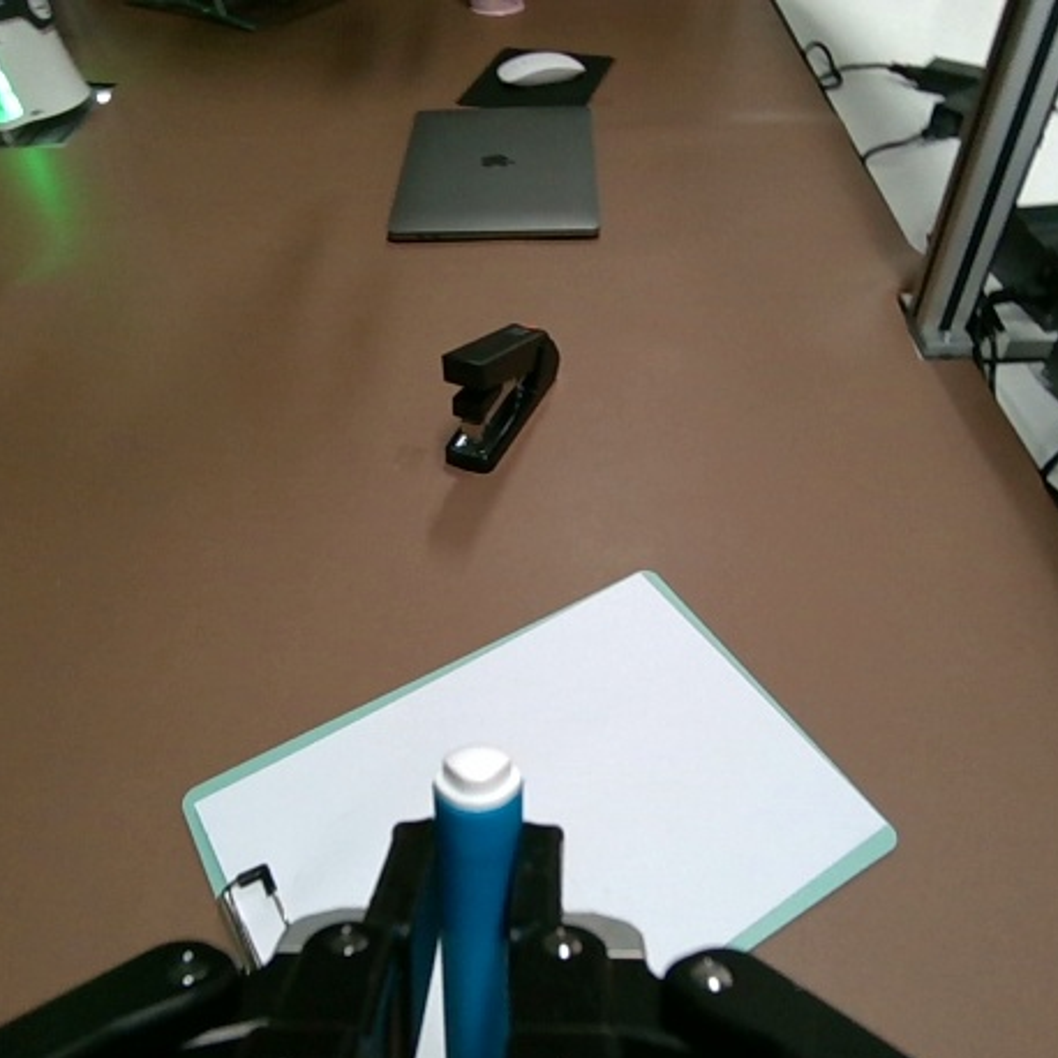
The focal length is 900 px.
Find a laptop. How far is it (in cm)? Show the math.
Pixel: (486, 172)
Opposite edges: (401, 175), (595, 171)
Apparent size = sqrt((595 - 401)^2 + (175 - 171)^2) = 194 px
True size ≈ 20.9 cm
Distance from the camera = focal length * true size / apparent size = 900 * 20.9 / 194 = 97.0 cm
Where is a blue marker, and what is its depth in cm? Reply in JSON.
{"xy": [477, 786], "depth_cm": 15.6}
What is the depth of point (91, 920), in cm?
43.3
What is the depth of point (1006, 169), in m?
0.655
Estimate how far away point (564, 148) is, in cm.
100.1
